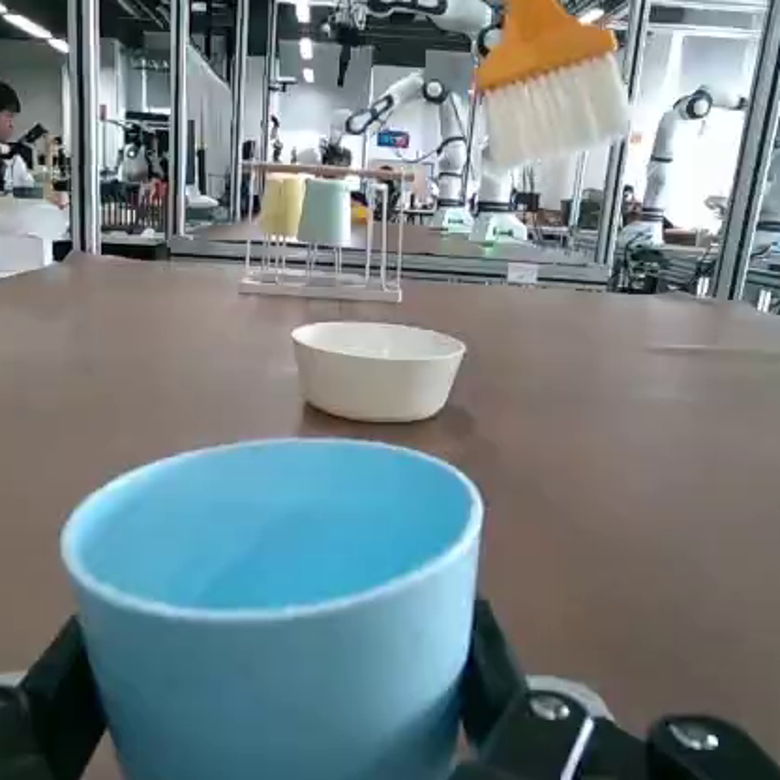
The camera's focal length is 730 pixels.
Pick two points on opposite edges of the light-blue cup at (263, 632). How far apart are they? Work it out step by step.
Physical span ≈ 6.0 cm
Endpoints: (85, 632), (469, 632)
Apparent span = 469 - 85 = 384 px
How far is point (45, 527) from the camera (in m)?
0.30
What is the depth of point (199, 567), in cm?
15.3
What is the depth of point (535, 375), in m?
0.63
